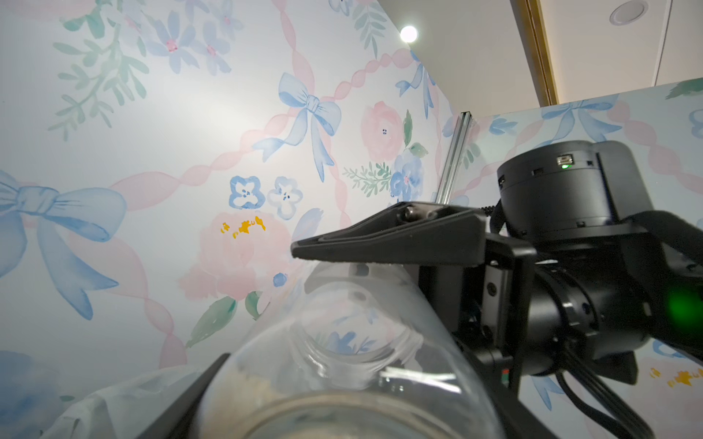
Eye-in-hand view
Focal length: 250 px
Of pixel x=61, y=193 and pixel x=156, y=116, which is a longer way from the camera?
[a] pixel x=61, y=193
[b] pixel x=156, y=116
=> [b]
Of pixel x=90, y=259 and pixel x=274, y=153, which is a longer way from the camera?
[a] pixel x=90, y=259
[b] pixel x=274, y=153
=> [b]
Of pixel x=121, y=91 and pixel x=484, y=386, which is a longer way from the camera?
[a] pixel x=484, y=386
[b] pixel x=121, y=91
=> [b]
If I'm looking through this camera, how far away is pixel x=261, y=228?
[a] 43.8 centimeters
[b] 29.2 centimeters
=> [a]
how far away is pixel x=121, y=91 from pixel x=274, y=153
[a] 20.4 centimeters
[b] 57.7 centimeters
[c] 28.9 centimeters
[d] 40.8 centimeters
=> [a]
What's the spatial distance between pixel x=156, y=116 and pixel x=484, y=386?
[a] 60.0 centimeters
[b] 42.7 centimeters
=> [b]
